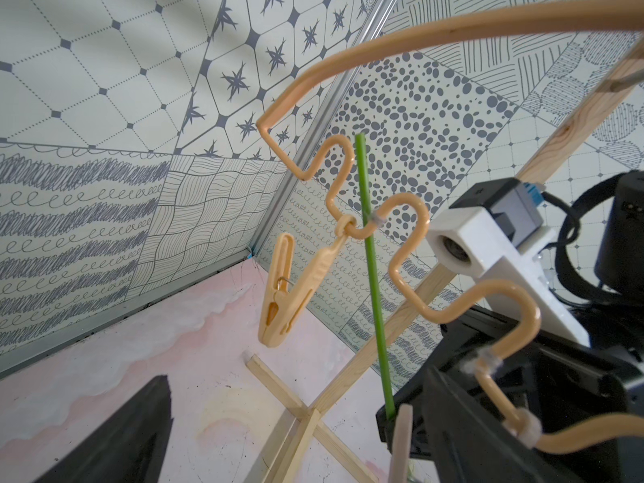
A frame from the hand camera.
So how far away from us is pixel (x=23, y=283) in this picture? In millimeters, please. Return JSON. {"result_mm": 280}
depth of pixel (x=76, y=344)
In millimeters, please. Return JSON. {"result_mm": 353}
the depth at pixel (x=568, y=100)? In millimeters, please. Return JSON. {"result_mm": 529}
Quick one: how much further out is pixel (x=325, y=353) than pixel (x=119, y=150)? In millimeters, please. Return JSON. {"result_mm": 348}
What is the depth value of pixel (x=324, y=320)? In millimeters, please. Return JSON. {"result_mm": 807}
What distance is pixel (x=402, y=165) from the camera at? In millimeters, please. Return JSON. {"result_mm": 648}
